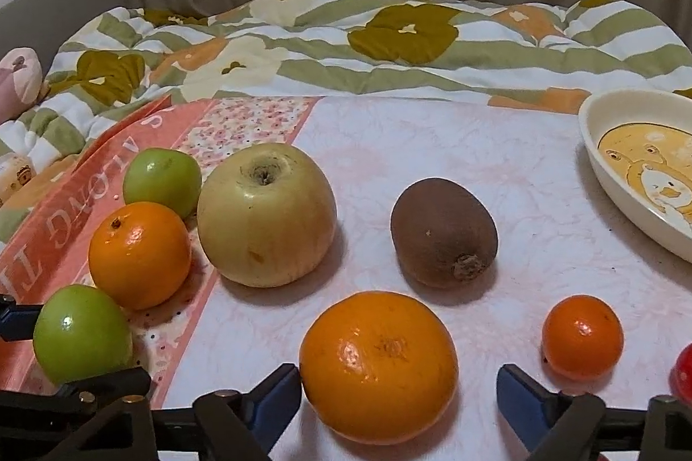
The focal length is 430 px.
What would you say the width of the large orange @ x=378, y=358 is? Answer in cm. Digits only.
5.6
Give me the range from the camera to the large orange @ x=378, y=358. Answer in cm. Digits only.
14.1
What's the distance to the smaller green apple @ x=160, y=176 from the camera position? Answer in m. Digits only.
0.219
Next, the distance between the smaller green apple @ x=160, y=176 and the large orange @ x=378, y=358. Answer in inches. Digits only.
6.9
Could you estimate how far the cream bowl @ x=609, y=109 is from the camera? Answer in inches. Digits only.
11.0
